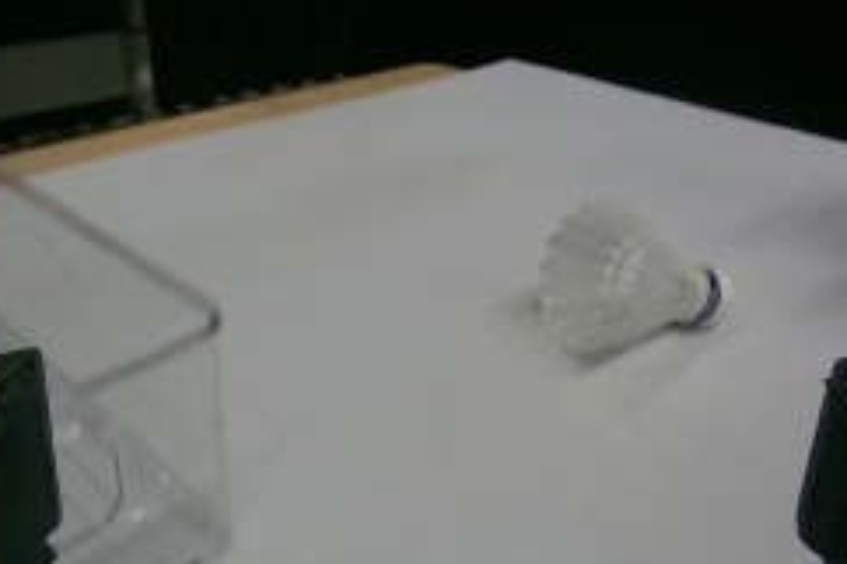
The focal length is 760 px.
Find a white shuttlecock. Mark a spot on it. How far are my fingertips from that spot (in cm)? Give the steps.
Where the fingertips would meet: at (422, 404), depth ≈ 11.4 cm
White shuttlecock: at (607, 289), depth ≈ 31.3 cm
Ahead = object depth - fingertip depth = 31.3 - 11.4 = 19.9 cm
Right of the fingertips ≈ 9.3 cm
Down from the fingertips ≈ -3.4 cm
Straight-line distance = √(ahead² + right² + down²) = √(19.9² + 9.3² + (-3.4)²) = 22.2 cm
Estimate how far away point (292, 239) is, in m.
0.393
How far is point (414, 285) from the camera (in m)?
0.360
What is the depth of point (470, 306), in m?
0.347
